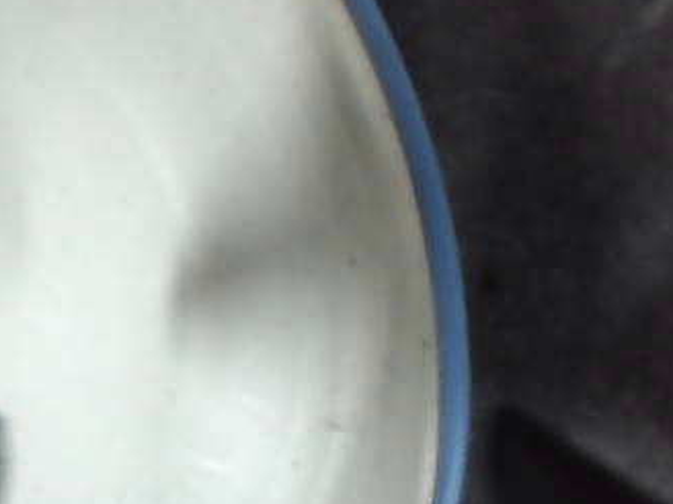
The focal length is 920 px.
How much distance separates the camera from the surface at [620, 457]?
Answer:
The surface at [620, 457] has a depth from the camera of 134 mm.
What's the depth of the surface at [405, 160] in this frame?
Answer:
The camera is separated from the surface at [405, 160] by 120 mm.
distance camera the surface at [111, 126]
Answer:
The distance between the camera and the surface at [111, 126] comes out to 143 mm.
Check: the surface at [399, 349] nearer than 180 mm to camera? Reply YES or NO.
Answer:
YES
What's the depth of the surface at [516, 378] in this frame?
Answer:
From where the picture was taken, the surface at [516, 378] is about 137 mm away.
